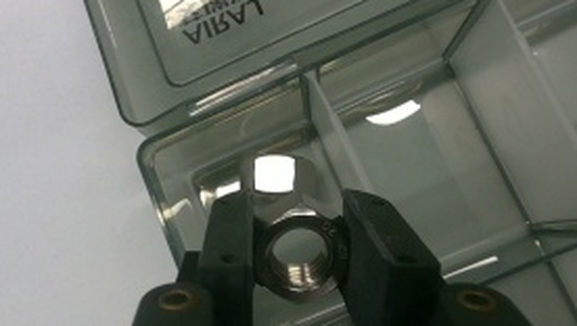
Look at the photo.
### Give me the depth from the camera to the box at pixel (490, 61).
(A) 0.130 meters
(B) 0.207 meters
(A)

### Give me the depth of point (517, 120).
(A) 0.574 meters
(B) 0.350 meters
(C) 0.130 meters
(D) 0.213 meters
(C)

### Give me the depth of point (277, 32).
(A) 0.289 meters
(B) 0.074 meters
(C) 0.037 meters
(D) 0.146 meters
(D)

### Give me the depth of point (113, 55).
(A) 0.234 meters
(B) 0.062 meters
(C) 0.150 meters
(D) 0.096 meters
(C)

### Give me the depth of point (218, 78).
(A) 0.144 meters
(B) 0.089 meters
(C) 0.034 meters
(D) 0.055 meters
(A)

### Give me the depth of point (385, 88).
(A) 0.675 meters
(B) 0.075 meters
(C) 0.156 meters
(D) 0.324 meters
(C)

